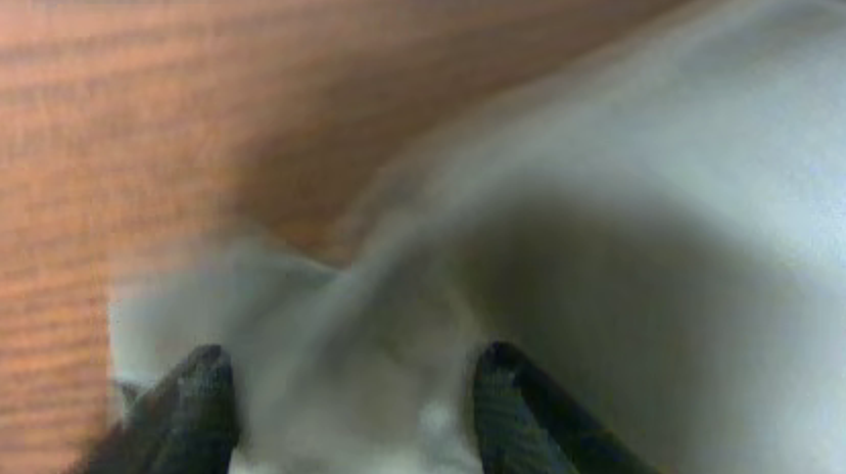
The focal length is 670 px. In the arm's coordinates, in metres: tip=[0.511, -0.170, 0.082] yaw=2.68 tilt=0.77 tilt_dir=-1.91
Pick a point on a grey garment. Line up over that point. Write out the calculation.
Grey garment: at (708, 221)
Spot straight below the gripper: (390, 367)
Offset right in the image ≈ 0.082 m
Offset up in the image ≈ 0.037 m
Image right, in the arm's axes = (cos(yaw), sin(yaw)) = (cos(2.68), sin(2.68)) = (-0.895, 0.445)
Image up, in the arm's axes = (-sin(yaw), cos(yaw)) = (-0.445, -0.895)
Move = offset right × image right + offset up × image up = 0.082 × (-0.895, 0.445) + 0.037 × (-0.445, -0.895) = (-0.090, 0.003) m
Goal = tip + move = (0.511, -0.170) + (-0.090, 0.003) = (0.421, -0.167) m
Distance to move = √((-0.090)² + 0.003²) = 0.090 m
Lined up before the move (within 0.02 m)? 0.090 ≥ 0.02, so no
